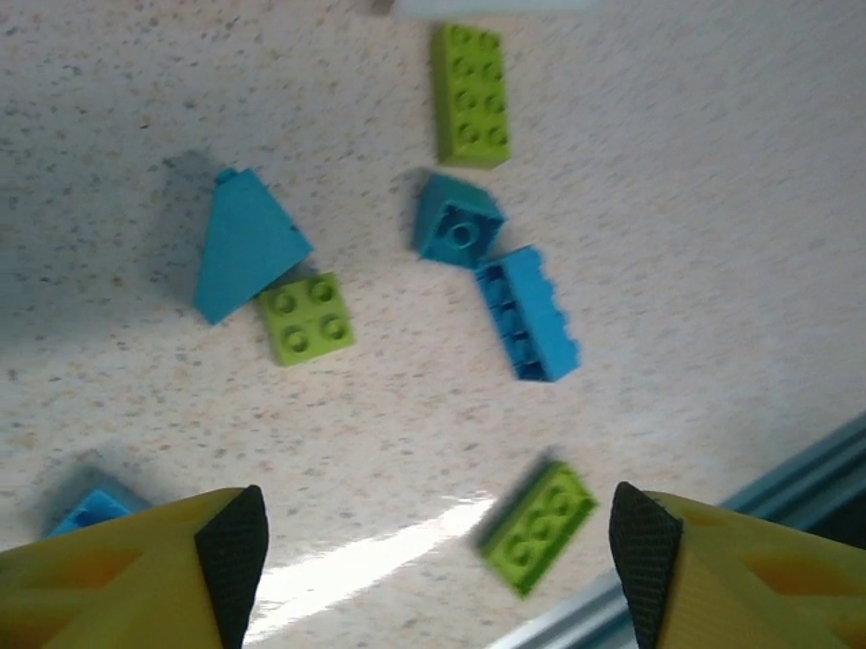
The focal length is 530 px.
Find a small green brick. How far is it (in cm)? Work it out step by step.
Pixel: (307, 318)
Edges: (268, 331), (345, 305)
Apparent size = √((345 − 268)² + (331 − 305)²) = 81 px
Actual size ≈ 3.2 cm
Distance = focal length × actual size / apparent size = 530 × 3.2 / 81 = 20.9 cm
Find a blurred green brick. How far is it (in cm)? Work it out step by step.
Pixel: (537, 525)
Edges: (499, 575), (578, 477)
Apparent size = √((578 − 499)² + (575 − 477)²) = 126 px
Actual size ≈ 6.3 cm
Distance = focal length × actual size / apparent size = 530 × 6.3 / 126 = 26.5 cm
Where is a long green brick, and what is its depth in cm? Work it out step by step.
Pixel: (471, 95)
Edges: (435, 98), (505, 92)
Apparent size = √((505 − 435)² + (98 − 92)²) = 70 px
Actual size ≈ 3.5 cm
Distance = focal length × actual size / apparent size = 530 × 3.5 / 70 = 26.5 cm
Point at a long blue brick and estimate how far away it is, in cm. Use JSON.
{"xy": [528, 315], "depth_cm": 24.3}
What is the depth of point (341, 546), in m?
0.231
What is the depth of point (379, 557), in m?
0.238
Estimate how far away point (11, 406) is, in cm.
18.6
